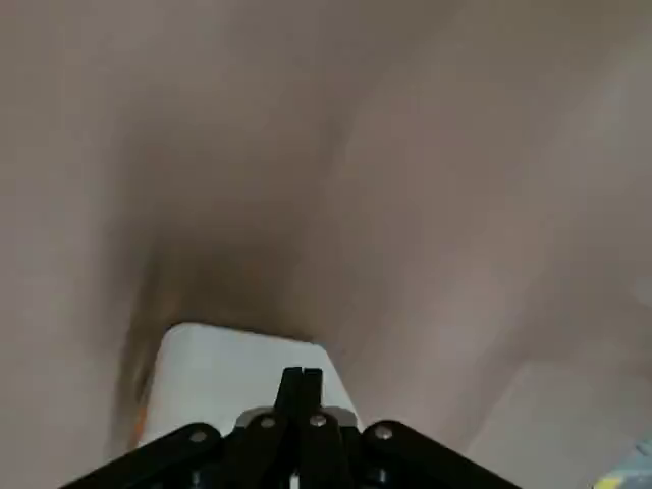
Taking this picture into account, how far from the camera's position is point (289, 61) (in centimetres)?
22.0

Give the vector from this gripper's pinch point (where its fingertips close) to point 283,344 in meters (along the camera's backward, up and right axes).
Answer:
(-0.148, -0.021, -0.025)

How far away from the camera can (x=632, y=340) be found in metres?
0.45

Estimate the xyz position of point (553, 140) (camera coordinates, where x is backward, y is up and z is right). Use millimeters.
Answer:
(-291, 79, 168)

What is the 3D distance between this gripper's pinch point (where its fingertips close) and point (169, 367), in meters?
0.13

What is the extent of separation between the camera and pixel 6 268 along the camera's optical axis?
23.3cm

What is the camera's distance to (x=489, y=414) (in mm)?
441

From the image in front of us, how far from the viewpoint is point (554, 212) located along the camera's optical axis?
325 mm

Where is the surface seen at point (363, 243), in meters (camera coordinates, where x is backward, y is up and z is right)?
(-0.291, 0.002, 0.026)

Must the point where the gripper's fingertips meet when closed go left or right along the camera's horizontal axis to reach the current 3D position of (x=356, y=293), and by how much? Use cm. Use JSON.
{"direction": "right", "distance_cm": 3.1}

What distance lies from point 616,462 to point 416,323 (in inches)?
20.09

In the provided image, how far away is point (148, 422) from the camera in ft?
0.70

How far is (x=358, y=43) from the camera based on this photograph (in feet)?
0.74

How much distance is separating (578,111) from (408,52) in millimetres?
145

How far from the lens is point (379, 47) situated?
22.9cm

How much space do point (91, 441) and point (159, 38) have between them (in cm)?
30.3

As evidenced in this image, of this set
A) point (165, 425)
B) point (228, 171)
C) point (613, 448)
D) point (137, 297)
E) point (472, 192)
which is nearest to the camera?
point (165, 425)

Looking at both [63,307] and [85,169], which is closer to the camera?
[85,169]

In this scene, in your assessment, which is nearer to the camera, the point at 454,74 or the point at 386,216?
the point at 454,74

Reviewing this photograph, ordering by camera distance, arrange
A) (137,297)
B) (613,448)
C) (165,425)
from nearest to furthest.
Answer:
(165,425)
(137,297)
(613,448)

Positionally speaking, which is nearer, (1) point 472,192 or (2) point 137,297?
(2) point 137,297

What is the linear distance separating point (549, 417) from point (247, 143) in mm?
485

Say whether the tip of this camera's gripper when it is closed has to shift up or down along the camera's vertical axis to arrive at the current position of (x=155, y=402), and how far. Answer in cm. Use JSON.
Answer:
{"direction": "down", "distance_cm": 3.5}

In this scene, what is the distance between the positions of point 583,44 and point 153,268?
0.32 m

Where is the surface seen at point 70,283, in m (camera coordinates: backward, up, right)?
(-0.248, -0.024, -0.162)

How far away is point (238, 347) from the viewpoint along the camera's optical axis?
0.915 ft

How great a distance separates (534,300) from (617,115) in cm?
16.9
